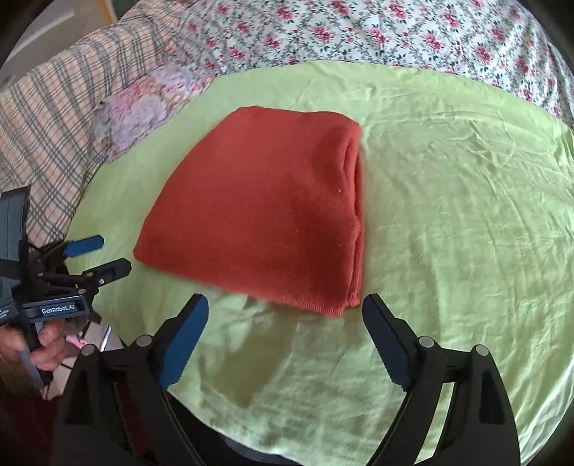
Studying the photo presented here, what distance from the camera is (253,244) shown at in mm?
176

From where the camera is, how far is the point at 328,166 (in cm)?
21.1

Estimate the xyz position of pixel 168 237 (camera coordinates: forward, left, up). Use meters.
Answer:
(0.206, 0.121, -0.001)

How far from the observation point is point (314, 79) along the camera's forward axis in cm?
43.4

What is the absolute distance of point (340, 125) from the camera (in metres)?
0.256

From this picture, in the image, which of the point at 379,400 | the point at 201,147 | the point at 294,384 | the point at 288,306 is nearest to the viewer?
the point at 379,400

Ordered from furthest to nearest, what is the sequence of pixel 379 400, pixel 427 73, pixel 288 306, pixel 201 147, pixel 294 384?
pixel 427 73 > pixel 201 147 > pixel 288 306 > pixel 294 384 > pixel 379 400

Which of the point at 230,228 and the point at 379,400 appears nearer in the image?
the point at 379,400

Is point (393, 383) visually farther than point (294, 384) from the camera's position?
No

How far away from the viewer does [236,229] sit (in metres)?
0.188

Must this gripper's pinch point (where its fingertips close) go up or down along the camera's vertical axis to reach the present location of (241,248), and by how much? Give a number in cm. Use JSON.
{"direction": "up", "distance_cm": 2.6}

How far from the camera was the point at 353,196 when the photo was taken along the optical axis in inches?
7.31

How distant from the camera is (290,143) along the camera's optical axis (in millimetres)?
262

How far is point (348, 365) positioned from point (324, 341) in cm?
2.5

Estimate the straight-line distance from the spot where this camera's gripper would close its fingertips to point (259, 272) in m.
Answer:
0.037

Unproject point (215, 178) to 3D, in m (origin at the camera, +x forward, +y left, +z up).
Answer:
(0.234, 0.078, 0.064)

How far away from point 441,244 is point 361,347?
0.107 metres

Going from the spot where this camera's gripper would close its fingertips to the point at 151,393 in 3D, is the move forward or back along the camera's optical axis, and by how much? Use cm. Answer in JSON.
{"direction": "back", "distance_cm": 8.5}

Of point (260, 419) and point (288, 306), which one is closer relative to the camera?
point (260, 419)

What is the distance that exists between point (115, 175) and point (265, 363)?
0.593 meters

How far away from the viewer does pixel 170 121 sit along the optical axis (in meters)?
0.570

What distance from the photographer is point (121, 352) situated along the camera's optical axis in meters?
0.057

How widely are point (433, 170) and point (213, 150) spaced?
28.1 cm

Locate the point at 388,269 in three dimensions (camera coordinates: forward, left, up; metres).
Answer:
(0.155, -0.080, -0.026)

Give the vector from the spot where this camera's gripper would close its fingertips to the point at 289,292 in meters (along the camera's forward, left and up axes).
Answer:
(0.017, -0.002, -0.002)

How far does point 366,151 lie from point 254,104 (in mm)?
316

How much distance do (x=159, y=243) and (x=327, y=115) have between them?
0.917 ft
